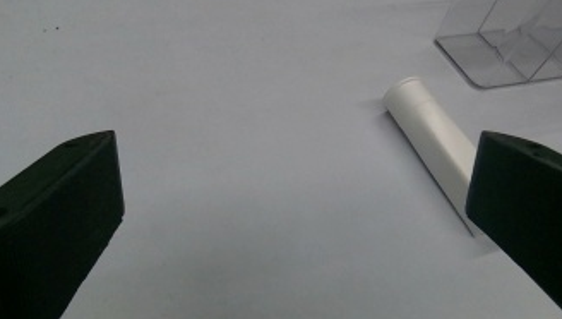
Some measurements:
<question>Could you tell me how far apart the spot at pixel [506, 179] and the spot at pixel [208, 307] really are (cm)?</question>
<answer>12</answer>
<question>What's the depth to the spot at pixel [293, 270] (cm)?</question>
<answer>17</answer>
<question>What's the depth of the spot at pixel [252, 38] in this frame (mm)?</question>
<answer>263</answer>
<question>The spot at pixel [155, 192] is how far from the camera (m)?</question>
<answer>0.18</answer>
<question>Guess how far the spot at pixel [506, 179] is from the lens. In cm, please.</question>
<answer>9</answer>
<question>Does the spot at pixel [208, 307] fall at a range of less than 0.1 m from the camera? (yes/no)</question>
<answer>No.</answer>
